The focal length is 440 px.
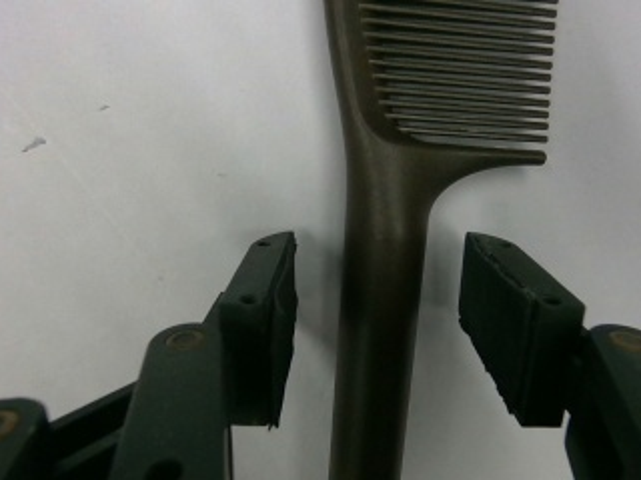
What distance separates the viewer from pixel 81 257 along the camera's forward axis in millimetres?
109

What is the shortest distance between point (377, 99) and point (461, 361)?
0.075 m

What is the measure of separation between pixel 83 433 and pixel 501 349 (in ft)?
0.214

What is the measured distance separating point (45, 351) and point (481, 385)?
0.381 feet

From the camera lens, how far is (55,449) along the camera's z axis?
0.059 meters

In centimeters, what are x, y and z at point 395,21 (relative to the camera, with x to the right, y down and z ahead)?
(1.4, -4.0, 7.8)

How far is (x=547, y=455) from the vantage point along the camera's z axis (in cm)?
12.3

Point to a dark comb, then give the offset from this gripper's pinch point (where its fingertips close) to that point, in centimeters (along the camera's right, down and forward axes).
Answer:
[389, 301], offset (-0.1, 0.5, -2.8)

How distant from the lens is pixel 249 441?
4.83 inches

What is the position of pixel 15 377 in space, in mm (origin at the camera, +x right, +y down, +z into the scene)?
(-80, 36, 118)

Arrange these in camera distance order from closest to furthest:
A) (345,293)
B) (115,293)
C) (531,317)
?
1. (531,317)
2. (345,293)
3. (115,293)

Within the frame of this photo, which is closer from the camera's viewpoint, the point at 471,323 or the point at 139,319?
the point at 471,323

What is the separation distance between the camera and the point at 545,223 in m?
0.106

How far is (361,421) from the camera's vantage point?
8.9 cm

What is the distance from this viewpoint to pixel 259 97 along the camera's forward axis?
99mm

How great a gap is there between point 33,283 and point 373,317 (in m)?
0.086

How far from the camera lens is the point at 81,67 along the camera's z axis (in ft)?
0.320

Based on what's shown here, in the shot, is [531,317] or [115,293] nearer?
[531,317]
